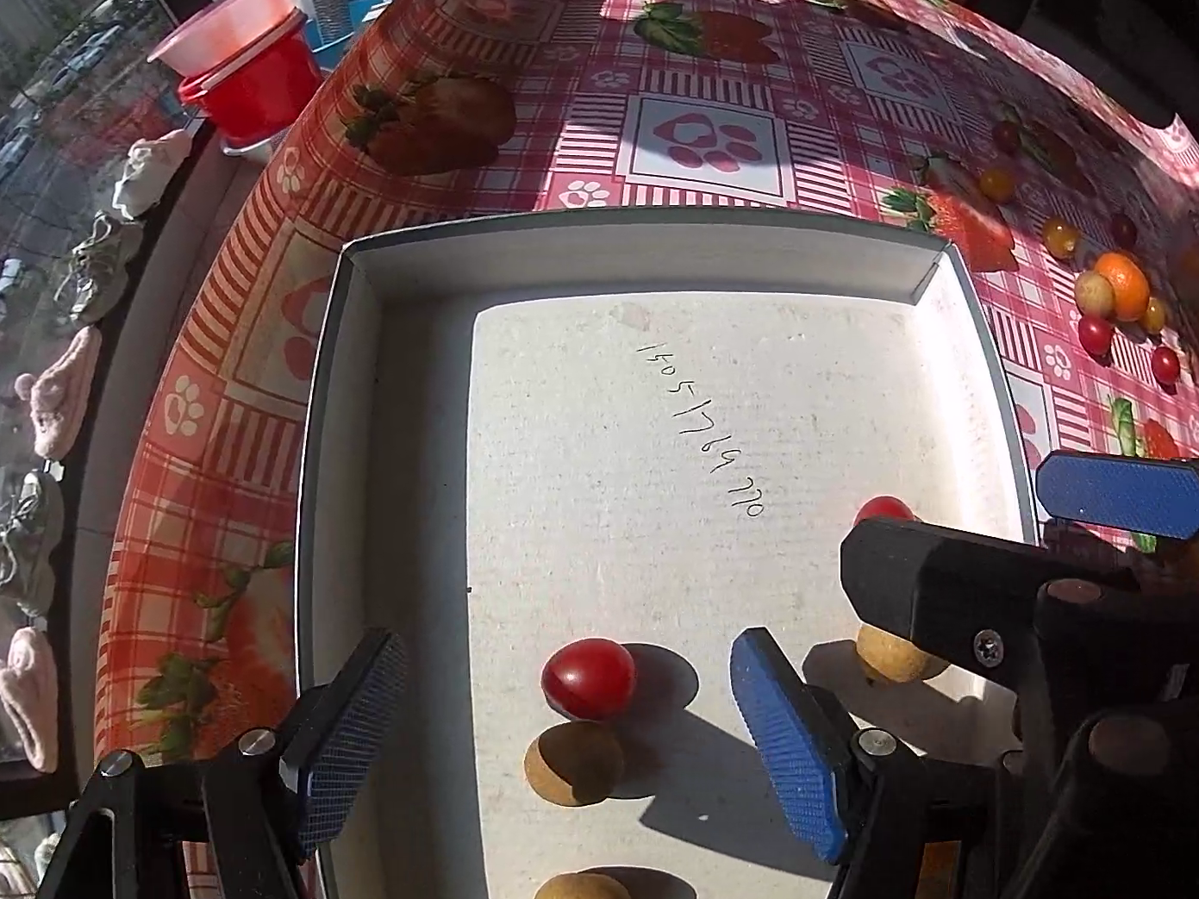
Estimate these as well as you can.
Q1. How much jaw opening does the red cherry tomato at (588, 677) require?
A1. Around 25 mm, I'd say.

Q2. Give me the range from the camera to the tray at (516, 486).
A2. 160 mm, roughly.

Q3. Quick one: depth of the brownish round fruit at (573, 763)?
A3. Somewhere near 123 mm.

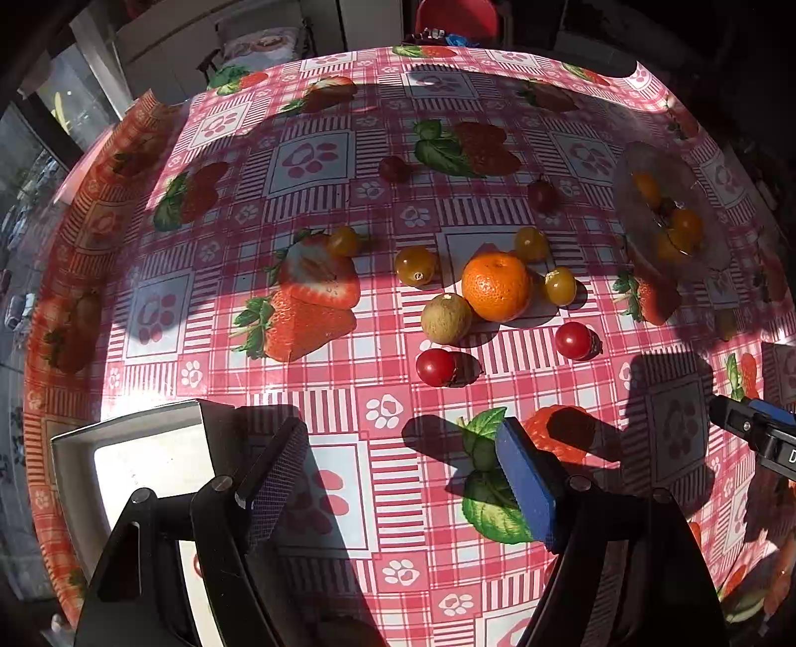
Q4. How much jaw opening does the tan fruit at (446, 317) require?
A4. Around 26 mm, I'd say.

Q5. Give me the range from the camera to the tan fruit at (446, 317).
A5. 147 mm, roughly.

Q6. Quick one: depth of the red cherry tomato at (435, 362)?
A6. Somewhere near 151 mm.

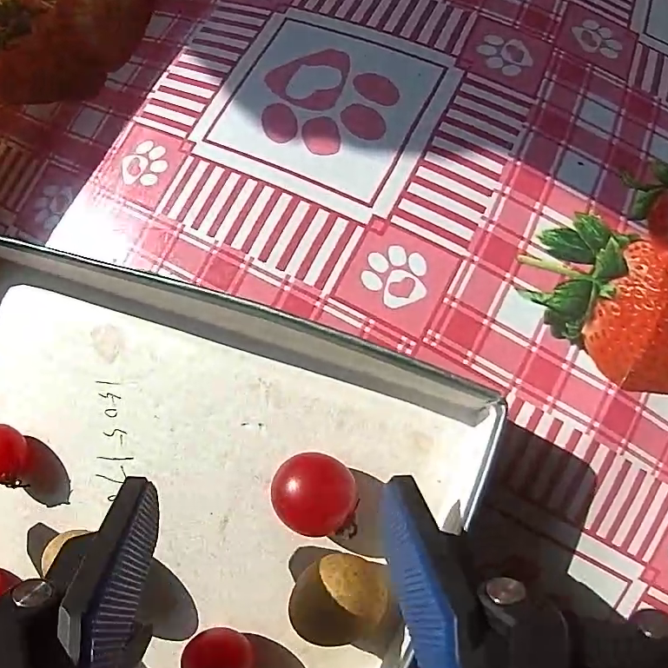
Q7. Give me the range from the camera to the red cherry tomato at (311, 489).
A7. 131 mm, roughly.

